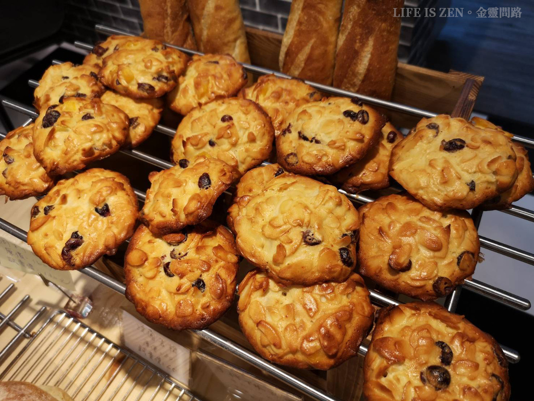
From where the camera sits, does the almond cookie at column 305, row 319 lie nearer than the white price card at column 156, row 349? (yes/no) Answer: yes
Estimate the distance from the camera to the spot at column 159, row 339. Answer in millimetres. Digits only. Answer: 435
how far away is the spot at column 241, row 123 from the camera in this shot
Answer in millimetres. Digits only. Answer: 441
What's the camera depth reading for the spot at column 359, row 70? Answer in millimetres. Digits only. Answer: 508
